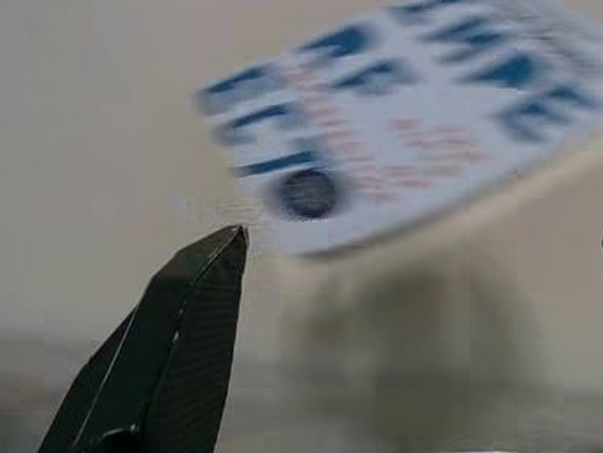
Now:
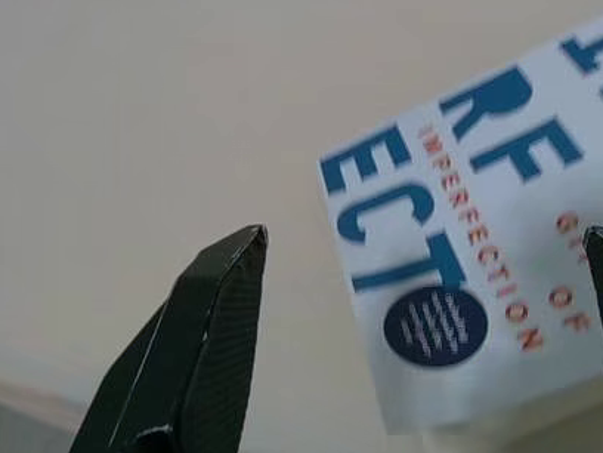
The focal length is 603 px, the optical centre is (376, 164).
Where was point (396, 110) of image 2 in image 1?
[264, 53]
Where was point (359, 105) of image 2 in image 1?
[230, 50]
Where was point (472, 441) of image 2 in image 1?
[337, 282]
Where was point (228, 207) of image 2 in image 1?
[110, 134]
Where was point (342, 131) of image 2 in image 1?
[215, 70]
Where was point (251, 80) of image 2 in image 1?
[124, 28]
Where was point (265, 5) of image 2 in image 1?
out of view
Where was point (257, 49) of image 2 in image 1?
[128, 2]
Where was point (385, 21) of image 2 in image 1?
out of view
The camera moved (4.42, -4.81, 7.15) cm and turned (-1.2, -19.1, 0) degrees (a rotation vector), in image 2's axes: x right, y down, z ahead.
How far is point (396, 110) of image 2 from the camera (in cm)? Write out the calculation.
Same point in image 1: (264, 53)
Lens distortion: small
Without the rotation = (264, 53) rotated by (1.2, 19.1, 0) degrees = (467, 40)
Shift in x = 467 - 396 = 71 px
Pixels from centre = 467 - 376 = 91 px
Depth = (focal length * move right - pixels from centre * move ahead) / shift = (603 * 4.42 - 91 * 7.15) / 71 = (2665.26 - 650.65) / 71 = 2014.61 / 71 = 28.4 cm
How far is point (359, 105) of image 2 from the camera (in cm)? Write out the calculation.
Same point in image 1: (230, 50)
Lens distortion: small
Without the rotation = (230, 50) rotated by (1.2, 19.1, 0) degrees = (434, 40)
Shift in x = 434 - 359 = 75 px
Pixels from centre = 434 - 376 = 58 px
Depth = (focal length * move right - pixels from centre * move ahead) / shift = (603 * 4.42 - 58 * 7.15) / 75 = (2665.26 - 414.7) / 75 = 2250.56 / 75 = 30.0 cm
